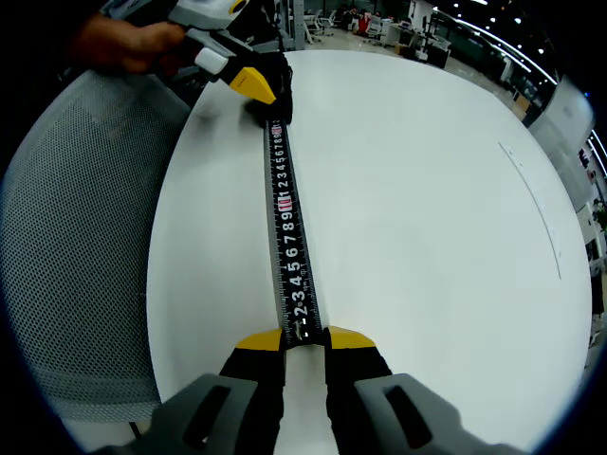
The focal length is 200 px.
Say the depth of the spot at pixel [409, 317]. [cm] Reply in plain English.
The distance between the lens and the spot at pixel [409, 317] is 12.9 centimeters.
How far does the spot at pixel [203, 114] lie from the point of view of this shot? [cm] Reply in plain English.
The spot at pixel [203, 114] lies at roughly 24.8 centimeters from the camera.
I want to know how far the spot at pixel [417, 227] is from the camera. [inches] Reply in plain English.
In camera coordinates, the spot at pixel [417, 227] has a depth of 6.3 inches.
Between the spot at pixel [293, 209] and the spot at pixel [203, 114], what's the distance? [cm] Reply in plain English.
Between the spot at pixel [293, 209] and the spot at pixel [203, 114], the distance is 25.3 centimeters.
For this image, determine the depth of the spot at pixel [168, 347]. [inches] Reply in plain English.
Along the camera's viewing axis, the spot at pixel [168, 347] is 4.7 inches out.
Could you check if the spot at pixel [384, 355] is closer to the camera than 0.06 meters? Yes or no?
no
